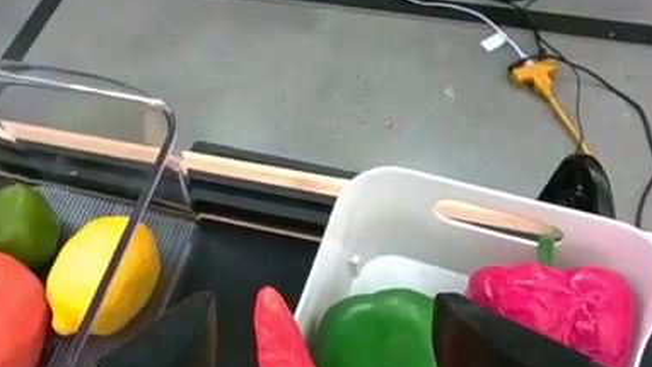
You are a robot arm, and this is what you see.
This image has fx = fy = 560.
With the camera held level facing north, which way from centre lies the lemon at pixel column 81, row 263, west or east? Answer in JSON.
Answer:
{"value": "west"}
Is the lemon farther from the left or right edge of the photo? Answer in JSON.
Answer:
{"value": "right"}
